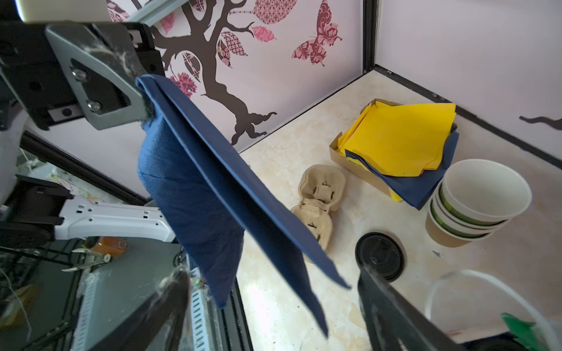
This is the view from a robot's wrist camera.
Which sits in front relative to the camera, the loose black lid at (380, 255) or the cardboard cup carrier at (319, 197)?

The loose black lid is closest.

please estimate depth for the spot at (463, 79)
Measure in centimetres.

51.3cm, roughly.

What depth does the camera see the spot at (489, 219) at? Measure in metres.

0.256m from the camera.

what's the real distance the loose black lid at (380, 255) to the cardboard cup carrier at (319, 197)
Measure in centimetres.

Around 17.2cm, point to point.

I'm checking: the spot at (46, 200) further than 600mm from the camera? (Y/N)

N

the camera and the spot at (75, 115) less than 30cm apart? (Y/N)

Y

